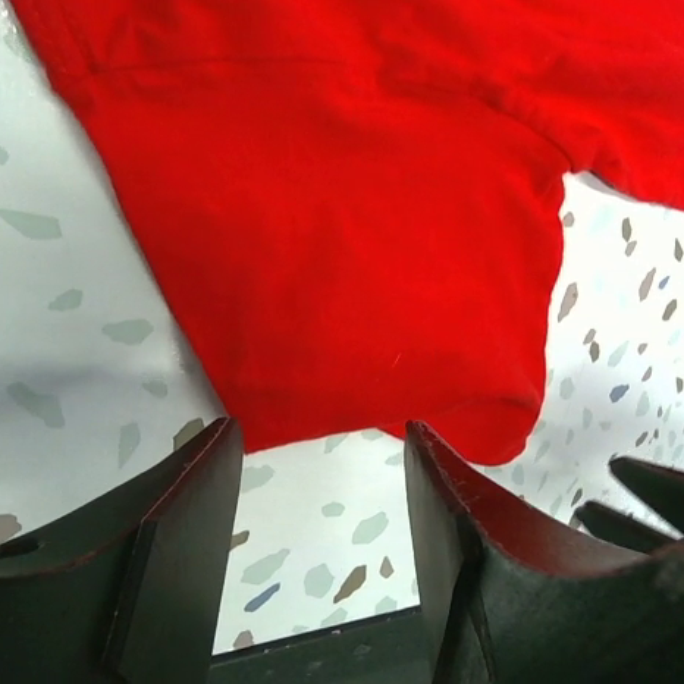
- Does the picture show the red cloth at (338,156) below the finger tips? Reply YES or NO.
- NO
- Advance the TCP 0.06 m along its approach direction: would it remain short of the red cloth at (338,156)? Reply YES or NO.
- YES
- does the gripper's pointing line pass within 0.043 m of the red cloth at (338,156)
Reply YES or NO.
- YES
